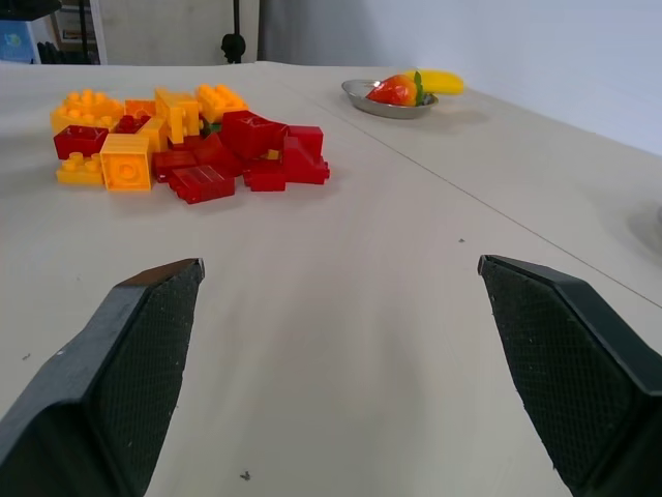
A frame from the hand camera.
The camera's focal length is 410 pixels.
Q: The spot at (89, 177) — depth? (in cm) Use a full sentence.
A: The spot at (89, 177) appears at a camera distance of 31.0 centimetres.
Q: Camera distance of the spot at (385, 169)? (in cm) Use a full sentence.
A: Seen from the camera, the spot at (385, 169) lies at a depth of 41.1 centimetres.
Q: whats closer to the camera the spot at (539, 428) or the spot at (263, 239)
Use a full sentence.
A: For the spot at (539, 428) versus the spot at (263, 239), closer to the camera is the spot at (539, 428).
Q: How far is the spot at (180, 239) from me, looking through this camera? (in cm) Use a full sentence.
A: The distance from the camera to the spot at (180, 239) is 26.9 centimetres.
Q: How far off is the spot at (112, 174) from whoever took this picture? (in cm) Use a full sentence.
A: The depth at the spot at (112, 174) is 30.3 centimetres.
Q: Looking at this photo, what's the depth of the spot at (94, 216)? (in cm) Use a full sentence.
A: Relative to the camera, the spot at (94, 216) sits at a depth of 27.8 centimetres.
